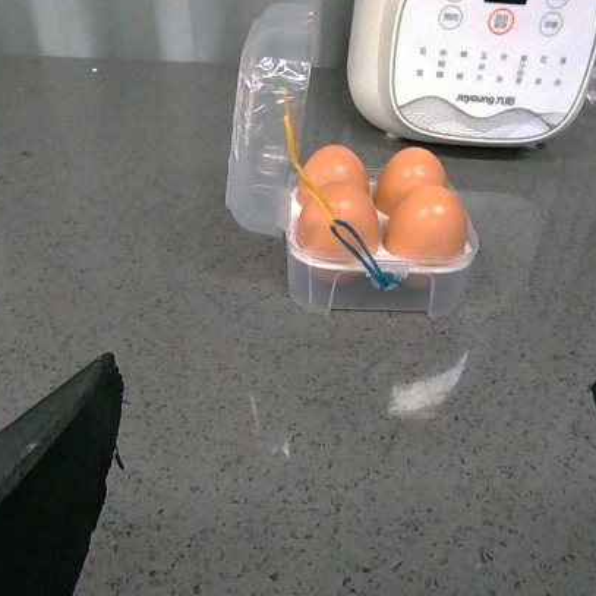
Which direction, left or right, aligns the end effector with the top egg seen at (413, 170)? For the top egg seen at (413, 170), it's right.
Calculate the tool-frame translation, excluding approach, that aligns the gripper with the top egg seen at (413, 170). It's 52 millimeters to the right and 56 millimeters down in the gripper's frame.
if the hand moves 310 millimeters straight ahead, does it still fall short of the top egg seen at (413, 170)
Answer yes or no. No
